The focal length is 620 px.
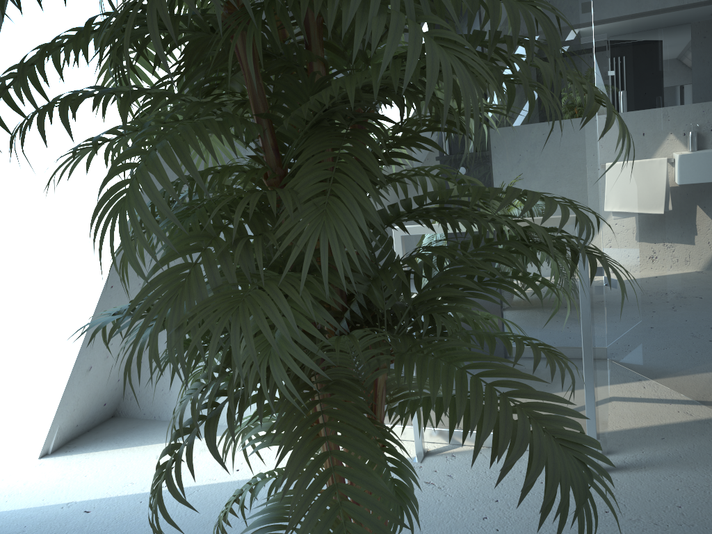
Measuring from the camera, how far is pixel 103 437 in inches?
110

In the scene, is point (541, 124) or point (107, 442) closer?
point (541, 124)

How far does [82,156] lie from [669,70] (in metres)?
2.20

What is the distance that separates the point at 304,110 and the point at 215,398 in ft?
1.75

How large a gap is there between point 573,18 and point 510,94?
114 cm

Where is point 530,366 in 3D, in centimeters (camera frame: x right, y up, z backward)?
(62, -35, -218)

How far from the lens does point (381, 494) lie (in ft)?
2.76

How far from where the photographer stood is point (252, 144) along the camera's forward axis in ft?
7.98

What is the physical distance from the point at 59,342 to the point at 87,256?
16.3 inches

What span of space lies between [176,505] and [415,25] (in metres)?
1.96

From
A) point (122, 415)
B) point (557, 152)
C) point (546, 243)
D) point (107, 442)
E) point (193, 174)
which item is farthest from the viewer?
point (122, 415)

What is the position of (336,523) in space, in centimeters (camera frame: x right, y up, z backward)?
(-3, -42, -101)

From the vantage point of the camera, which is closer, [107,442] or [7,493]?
[7,493]

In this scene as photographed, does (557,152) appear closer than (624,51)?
Yes

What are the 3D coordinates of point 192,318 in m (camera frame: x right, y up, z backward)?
(-0.19, -0.06, -0.71)

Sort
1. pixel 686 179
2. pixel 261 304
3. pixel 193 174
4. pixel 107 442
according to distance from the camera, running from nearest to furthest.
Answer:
pixel 261 304
pixel 193 174
pixel 686 179
pixel 107 442

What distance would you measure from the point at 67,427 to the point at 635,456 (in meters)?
2.30

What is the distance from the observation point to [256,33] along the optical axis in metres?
0.79

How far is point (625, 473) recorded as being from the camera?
6.64 ft

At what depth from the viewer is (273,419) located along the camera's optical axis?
4.24 feet

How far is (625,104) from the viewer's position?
104 inches

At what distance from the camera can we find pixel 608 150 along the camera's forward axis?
2.80 m

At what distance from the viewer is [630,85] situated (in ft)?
8.49
